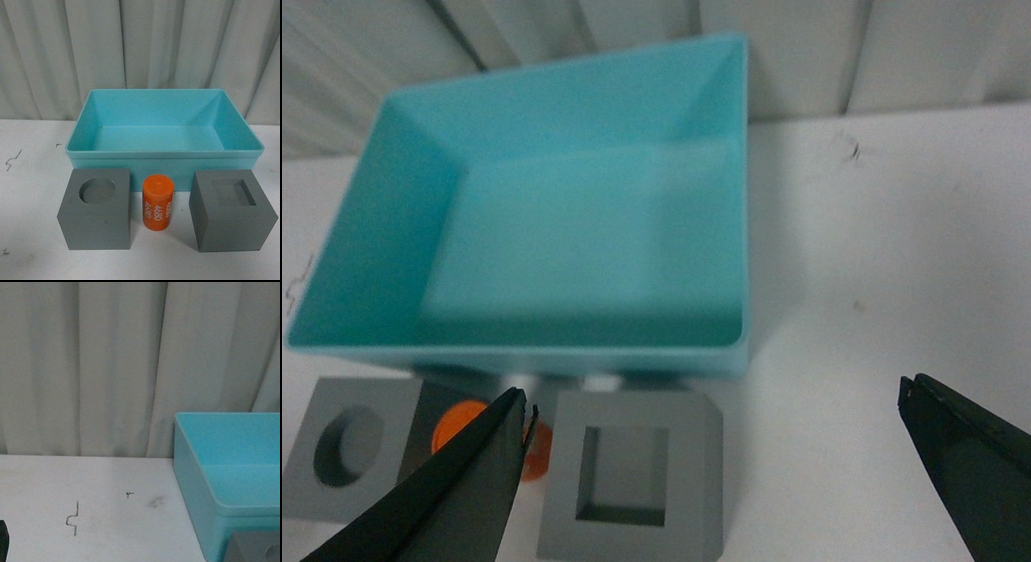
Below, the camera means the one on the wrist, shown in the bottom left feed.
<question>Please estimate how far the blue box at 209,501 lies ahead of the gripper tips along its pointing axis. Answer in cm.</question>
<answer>23.0 centimetres</answer>
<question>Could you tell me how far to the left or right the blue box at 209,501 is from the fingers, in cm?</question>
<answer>Right by 10.8 centimetres</answer>
